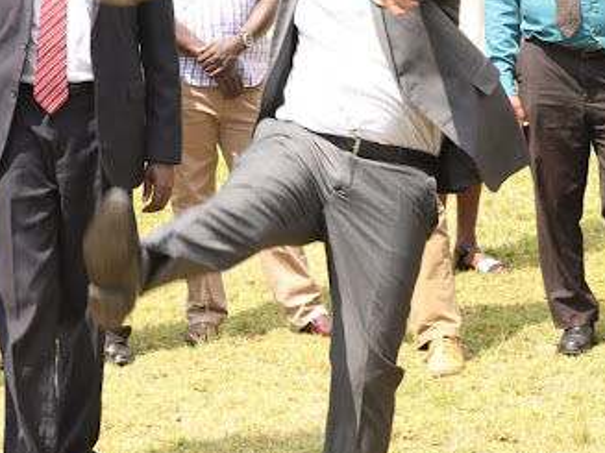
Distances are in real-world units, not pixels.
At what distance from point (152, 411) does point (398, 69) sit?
2888mm

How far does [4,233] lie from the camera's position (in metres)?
5.82

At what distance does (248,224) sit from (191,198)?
3630 mm

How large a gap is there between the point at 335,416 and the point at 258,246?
1.92 feet

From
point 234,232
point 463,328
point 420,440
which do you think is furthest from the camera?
point 463,328

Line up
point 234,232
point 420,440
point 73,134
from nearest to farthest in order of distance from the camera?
1. point 234,232
2. point 73,134
3. point 420,440

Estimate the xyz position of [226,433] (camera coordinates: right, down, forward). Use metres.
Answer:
(-0.30, 0.83, 7.00)

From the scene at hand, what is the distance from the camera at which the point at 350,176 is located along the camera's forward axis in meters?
4.95

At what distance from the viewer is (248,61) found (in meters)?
8.25

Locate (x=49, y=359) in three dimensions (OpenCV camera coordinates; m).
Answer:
(-0.86, 0.45, 5.92)

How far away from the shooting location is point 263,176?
4.91 metres

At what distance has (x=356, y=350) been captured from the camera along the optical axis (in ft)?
16.4

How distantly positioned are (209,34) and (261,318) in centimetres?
159

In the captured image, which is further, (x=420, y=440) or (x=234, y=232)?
(x=420, y=440)

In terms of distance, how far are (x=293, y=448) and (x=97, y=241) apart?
2.53m

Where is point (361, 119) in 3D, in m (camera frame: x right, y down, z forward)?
(0.17, -0.31, 4.98)

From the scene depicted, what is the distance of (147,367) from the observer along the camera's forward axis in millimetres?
8087

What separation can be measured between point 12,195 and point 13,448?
87 cm

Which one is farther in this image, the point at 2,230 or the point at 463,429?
the point at 463,429

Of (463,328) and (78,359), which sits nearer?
(78,359)

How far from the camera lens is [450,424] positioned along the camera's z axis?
22.9ft

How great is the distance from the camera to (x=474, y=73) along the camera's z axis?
16.5 ft

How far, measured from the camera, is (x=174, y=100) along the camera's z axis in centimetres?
592
